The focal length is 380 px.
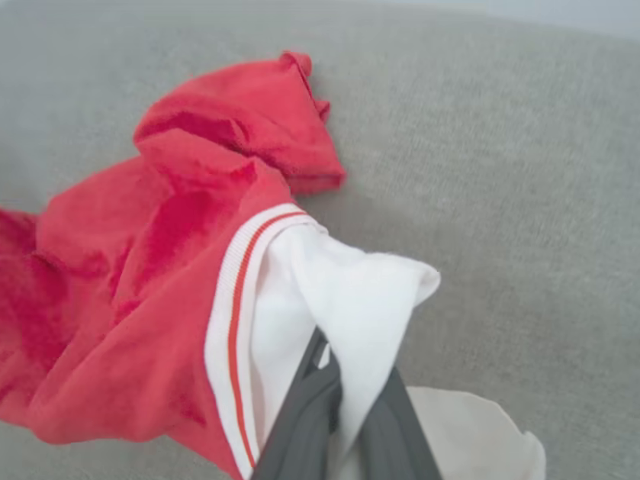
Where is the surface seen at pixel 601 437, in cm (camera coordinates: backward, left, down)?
(-17.6, -14.0, 9.8)

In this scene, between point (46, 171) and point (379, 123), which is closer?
point (379, 123)

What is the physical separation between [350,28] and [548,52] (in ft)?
0.498

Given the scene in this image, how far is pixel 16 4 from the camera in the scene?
1.569ft

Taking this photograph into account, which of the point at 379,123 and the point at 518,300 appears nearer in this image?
the point at 518,300

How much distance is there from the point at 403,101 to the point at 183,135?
0.150 metres

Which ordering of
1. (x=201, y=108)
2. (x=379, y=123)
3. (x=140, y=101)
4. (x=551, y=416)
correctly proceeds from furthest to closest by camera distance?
1. (x=140, y=101)
2. (x=379, y=123)
3. (x=201, y=108)
4. (x=551, y=416)

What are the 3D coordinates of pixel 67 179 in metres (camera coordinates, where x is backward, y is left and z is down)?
(-0.322, 0.208, -0.049)

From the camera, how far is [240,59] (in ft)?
1.068

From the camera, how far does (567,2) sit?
339 mm

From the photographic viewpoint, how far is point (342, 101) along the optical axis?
28.1cm

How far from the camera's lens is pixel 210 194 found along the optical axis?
219 mm

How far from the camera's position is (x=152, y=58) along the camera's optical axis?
1.157ft

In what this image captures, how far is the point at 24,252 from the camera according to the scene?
0.249 meters

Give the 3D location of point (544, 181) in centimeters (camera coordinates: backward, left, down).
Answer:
(-22.5, -13.7, -3.6)

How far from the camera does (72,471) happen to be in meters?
0.256

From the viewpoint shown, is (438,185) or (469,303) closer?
(469,303)

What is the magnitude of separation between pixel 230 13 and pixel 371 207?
0.246 meters

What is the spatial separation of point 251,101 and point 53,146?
0.715 feet

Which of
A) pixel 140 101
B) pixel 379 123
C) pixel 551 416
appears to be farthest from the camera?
pixel 140 101

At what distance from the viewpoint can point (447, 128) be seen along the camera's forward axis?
0.830 feet

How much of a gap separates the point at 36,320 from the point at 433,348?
0.734 ft

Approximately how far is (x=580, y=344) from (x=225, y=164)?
0.211 m
